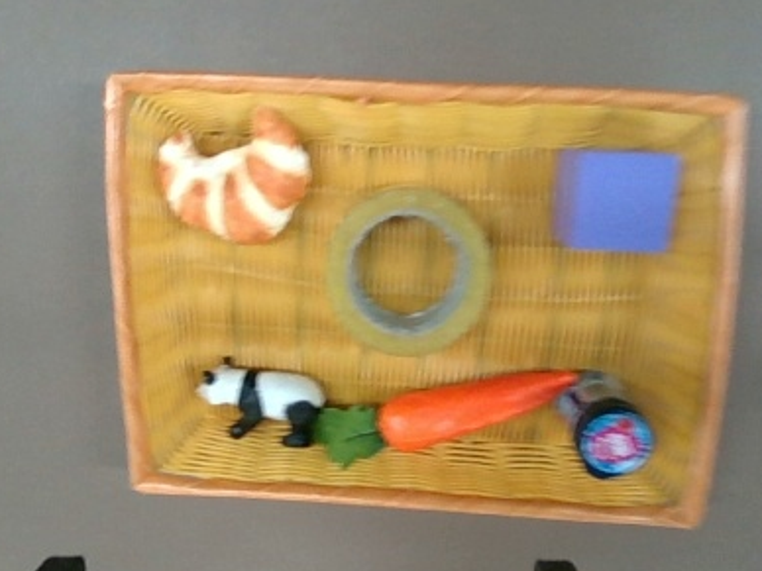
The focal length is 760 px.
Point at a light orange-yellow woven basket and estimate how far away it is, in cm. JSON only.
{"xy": [647, 318], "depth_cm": 54.1}
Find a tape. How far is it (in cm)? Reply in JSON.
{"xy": [401, 334], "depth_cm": 51.7}
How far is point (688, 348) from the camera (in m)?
0.51
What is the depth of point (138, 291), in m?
0.52
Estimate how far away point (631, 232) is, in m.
0.47
